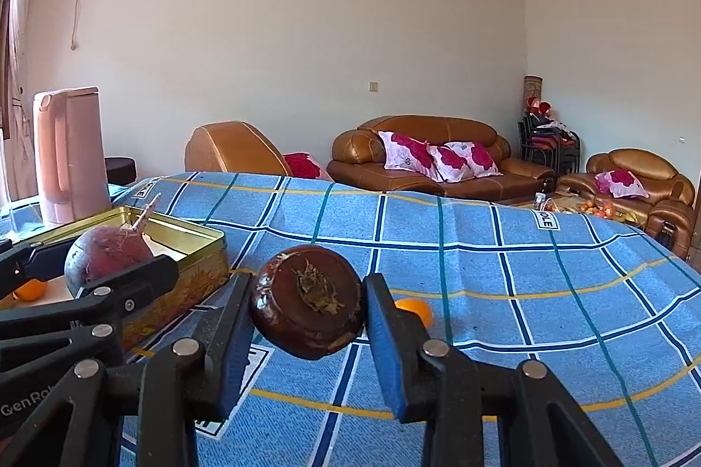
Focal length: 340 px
Operator: How about the dark brown round fruit, does it exceed 1 in across? (yes/no)
Robot: yes
